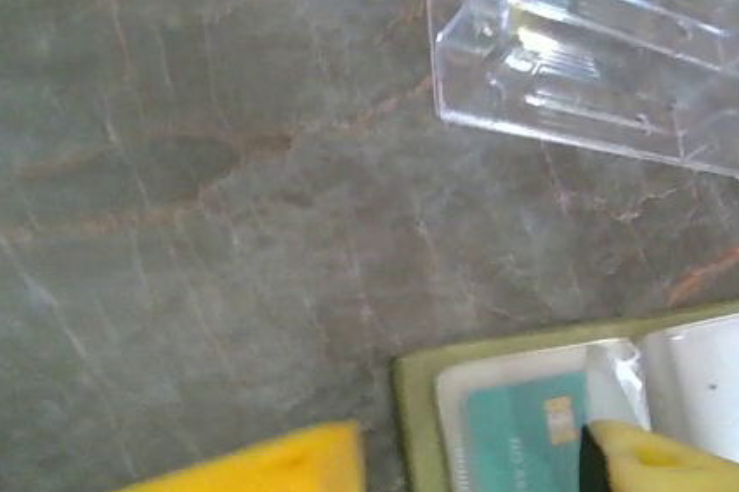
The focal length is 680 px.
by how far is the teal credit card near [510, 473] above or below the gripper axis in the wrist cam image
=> Down by 5.4 centimeters.
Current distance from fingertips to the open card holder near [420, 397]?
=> 6.7 centimeters.
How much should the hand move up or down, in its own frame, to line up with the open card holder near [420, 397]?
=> Down by 3.7 centimeters.
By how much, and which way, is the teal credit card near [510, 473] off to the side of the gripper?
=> Right by 1.0 centimeters.
